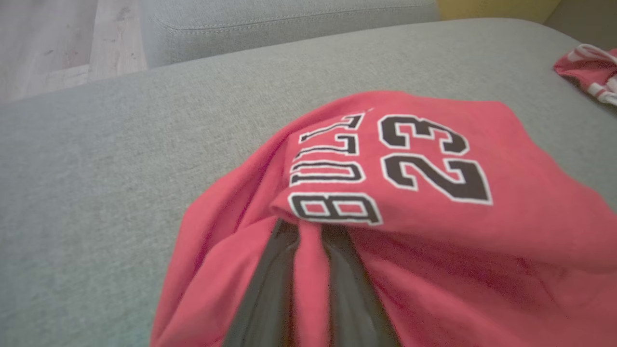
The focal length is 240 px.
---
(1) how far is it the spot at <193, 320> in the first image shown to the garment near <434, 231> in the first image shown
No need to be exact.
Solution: 8 centimeters.
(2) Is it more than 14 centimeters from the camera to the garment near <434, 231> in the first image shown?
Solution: No.
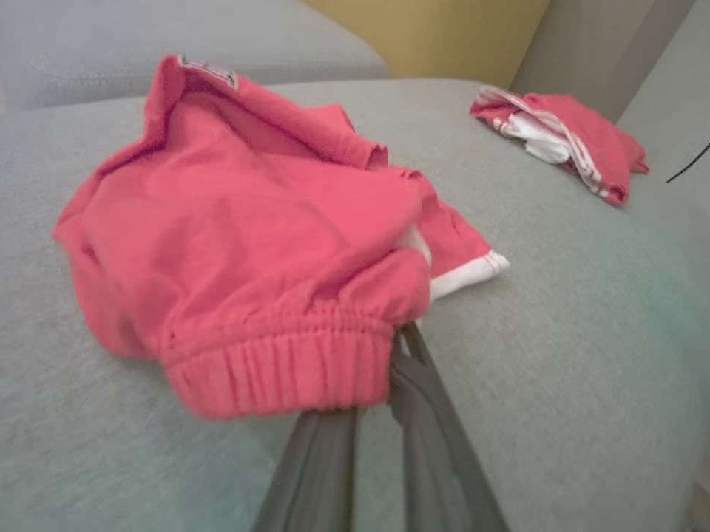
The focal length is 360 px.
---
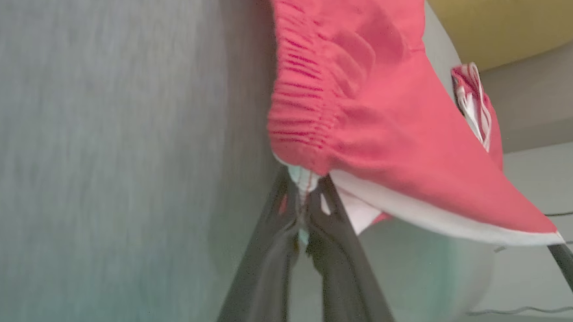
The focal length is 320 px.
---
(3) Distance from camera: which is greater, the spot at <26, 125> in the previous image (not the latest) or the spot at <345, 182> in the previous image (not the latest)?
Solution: The spot at <26, 125> in the previous image (not the latest).
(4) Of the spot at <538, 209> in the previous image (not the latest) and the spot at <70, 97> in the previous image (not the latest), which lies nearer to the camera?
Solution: The spot at <538, 209> in the previous image (not the latest).
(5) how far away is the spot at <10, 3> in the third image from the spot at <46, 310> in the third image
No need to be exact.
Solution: 9 centimeters.
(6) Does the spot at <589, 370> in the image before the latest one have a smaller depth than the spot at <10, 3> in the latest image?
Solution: No.
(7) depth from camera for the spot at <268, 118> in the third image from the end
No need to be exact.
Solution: 15 centimeters.
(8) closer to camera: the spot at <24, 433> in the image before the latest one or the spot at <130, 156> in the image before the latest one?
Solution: The spot at <24, 433> in the image before the latest one.
